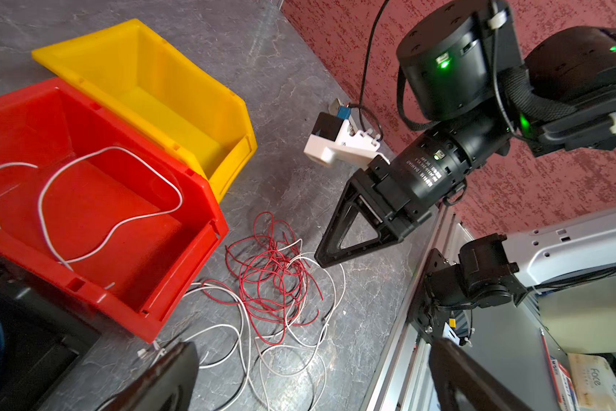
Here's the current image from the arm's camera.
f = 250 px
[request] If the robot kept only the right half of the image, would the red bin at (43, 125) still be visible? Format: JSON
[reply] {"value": "no"}
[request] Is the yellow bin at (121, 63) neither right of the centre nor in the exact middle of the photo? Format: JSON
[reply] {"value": "yes"}
